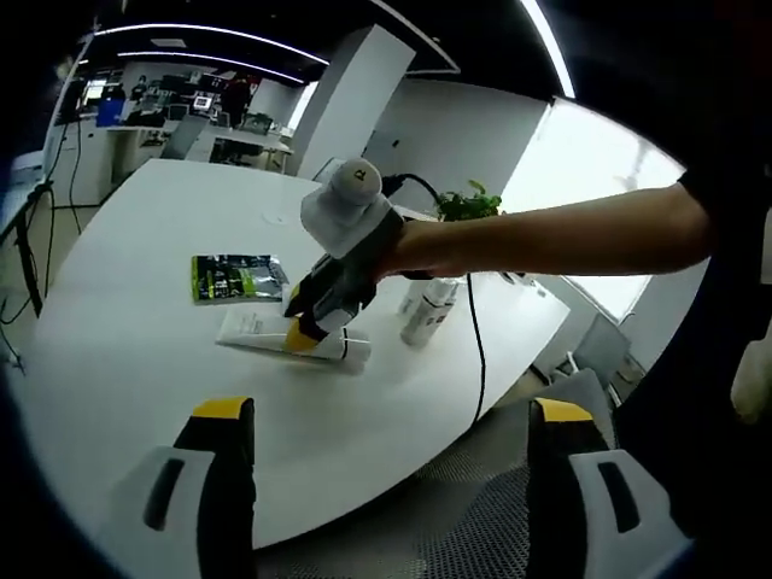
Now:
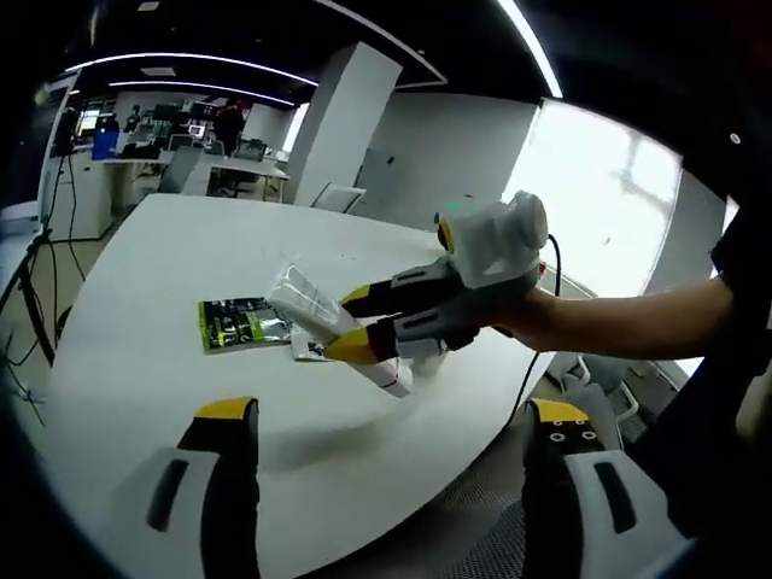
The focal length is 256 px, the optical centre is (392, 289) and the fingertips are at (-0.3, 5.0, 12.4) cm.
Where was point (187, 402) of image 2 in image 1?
[176, 350]
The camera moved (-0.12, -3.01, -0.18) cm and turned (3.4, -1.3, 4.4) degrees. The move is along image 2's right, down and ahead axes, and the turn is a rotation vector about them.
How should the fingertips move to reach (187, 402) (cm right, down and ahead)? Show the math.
Same point in image 1: (176, 350)
Lens distortion: too large to triangulate
Estimated depth: about 19.5 cm
Right of the camera: about -22.8 cm
Down from the camera: about 12.6 cm
From the fingertips = (right, down, depth) - fingertips = (-22.8, 12.6, 19.5) - (-0.3, 5.0, 12.4) = (-22.5, 7.6, 7.1) cm
Would closing now pinch that exact spot? no
